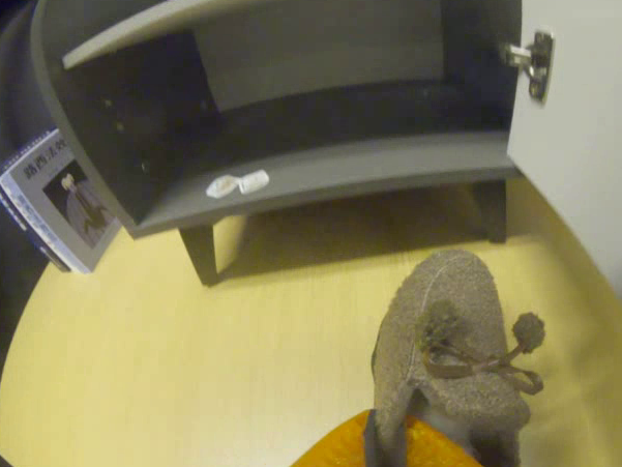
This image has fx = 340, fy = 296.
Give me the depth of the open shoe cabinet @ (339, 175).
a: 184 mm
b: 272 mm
b
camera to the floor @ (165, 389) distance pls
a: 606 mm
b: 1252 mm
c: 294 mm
c
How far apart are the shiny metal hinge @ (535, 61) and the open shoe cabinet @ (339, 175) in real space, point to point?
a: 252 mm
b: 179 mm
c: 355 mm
b
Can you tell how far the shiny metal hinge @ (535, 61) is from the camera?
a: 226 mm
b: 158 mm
b
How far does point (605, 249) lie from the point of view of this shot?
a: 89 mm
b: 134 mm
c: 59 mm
b
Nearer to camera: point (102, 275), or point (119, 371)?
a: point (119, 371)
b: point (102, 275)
a
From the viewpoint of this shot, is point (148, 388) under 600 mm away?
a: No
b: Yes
b
